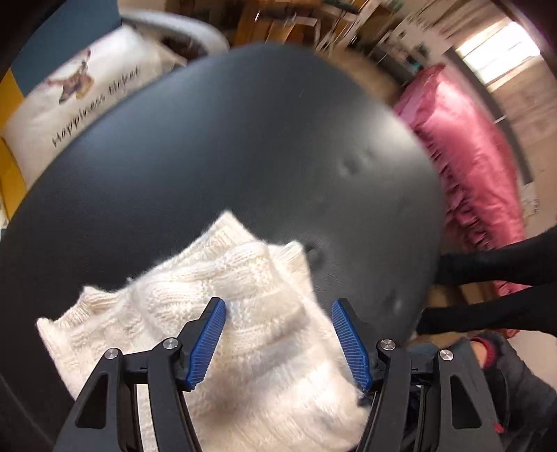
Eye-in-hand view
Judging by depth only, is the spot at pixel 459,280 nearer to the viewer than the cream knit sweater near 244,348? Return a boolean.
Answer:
False
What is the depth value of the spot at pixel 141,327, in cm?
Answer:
14.4
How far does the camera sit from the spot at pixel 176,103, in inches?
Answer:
8.7
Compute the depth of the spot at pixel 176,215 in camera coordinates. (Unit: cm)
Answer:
20.0
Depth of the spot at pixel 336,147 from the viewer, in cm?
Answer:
28.0
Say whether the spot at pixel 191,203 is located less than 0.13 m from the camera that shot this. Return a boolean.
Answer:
False
